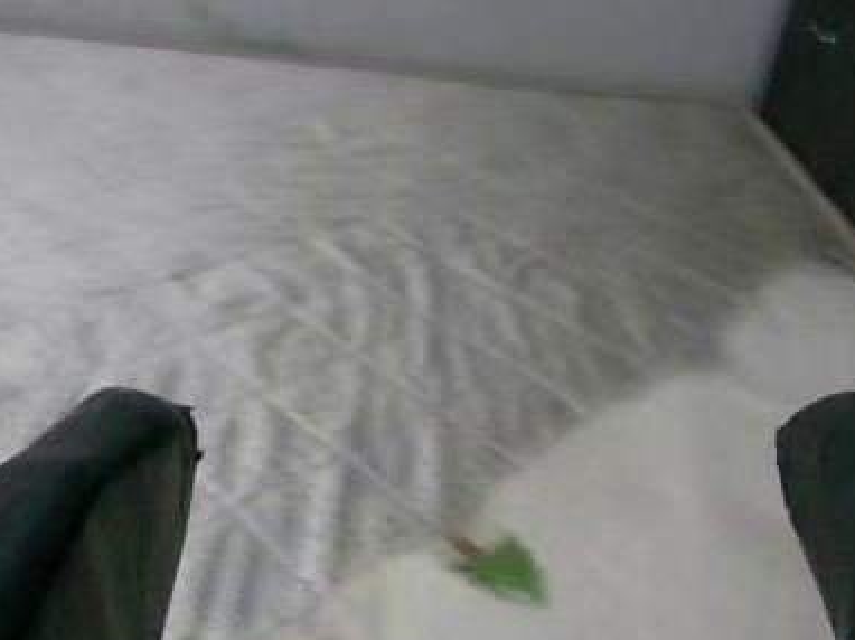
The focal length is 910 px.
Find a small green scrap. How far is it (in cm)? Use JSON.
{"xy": [500, 567], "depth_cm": 41.3}
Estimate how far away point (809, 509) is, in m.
0.102
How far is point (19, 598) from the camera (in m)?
0.062
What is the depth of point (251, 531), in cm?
59.1
